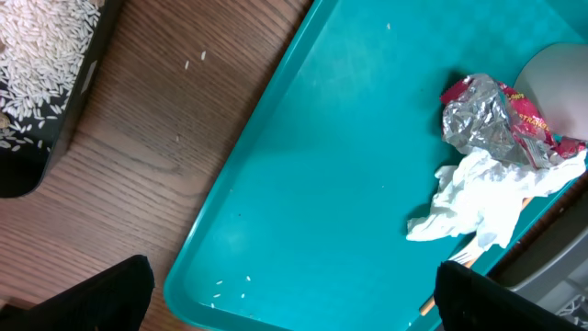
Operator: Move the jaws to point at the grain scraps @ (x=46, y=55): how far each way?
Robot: Jog 163 mm to the left and 52 mm up.
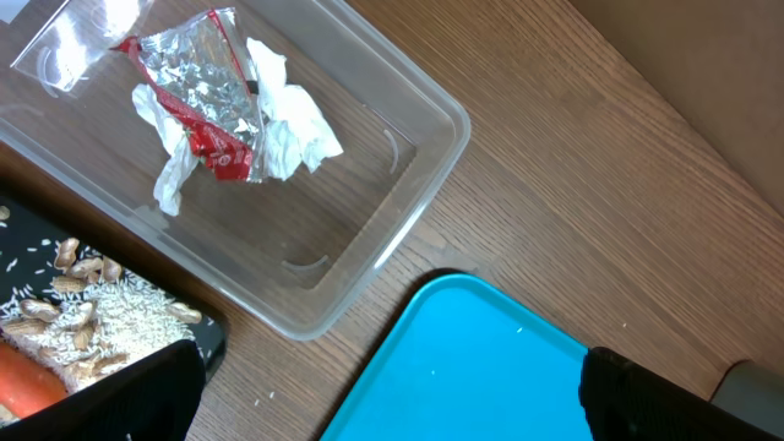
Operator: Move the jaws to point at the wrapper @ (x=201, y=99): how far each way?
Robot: Jog 134 mm to the left and 27 mm up.
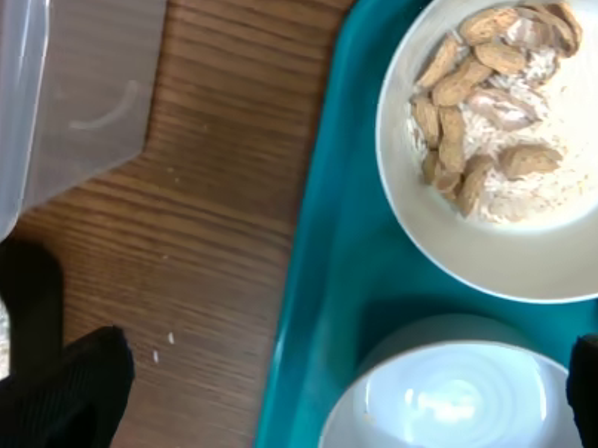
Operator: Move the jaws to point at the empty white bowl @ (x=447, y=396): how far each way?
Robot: Jog 46 mm to the right and 120 mm down.
